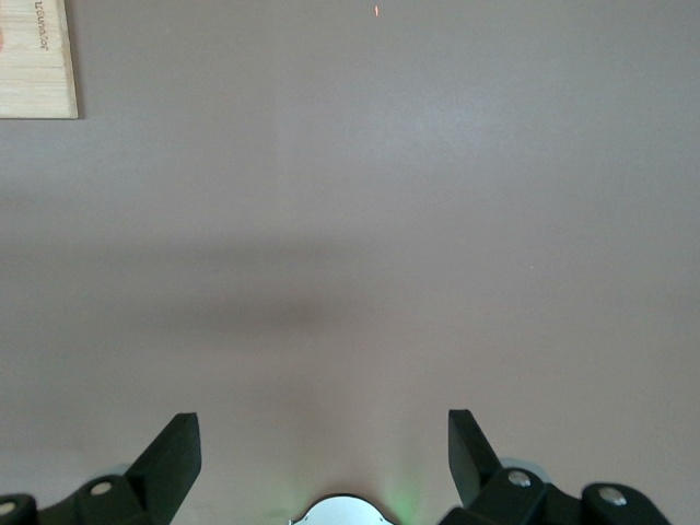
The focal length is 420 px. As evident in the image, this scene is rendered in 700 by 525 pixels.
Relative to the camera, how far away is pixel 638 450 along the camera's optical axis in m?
0.676

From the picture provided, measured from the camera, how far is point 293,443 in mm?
691

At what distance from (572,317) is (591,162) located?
22.7 centimetres

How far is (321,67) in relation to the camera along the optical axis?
0.565 meters

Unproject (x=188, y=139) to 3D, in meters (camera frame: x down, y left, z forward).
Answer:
(-0.175, 0.230, 0.590)

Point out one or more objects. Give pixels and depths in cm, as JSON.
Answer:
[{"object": "board", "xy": [36, 60], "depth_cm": 57.0}]

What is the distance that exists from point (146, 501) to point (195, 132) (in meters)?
0.559

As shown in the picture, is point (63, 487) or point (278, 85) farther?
point (63, 487)

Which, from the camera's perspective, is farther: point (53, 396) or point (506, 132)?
point (53, 396)

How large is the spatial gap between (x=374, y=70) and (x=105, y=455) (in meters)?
0.745

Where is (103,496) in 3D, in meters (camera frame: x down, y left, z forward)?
(0.056, 0.060, 0.101)

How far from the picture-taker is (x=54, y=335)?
25.96 inches

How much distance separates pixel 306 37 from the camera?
21.93 inches

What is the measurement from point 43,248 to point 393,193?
528mm

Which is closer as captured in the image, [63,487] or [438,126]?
[438,126]

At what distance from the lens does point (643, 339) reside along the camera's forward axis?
0.635 metres

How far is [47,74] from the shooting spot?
0.573 meters

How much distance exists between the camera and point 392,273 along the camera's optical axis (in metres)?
0.624
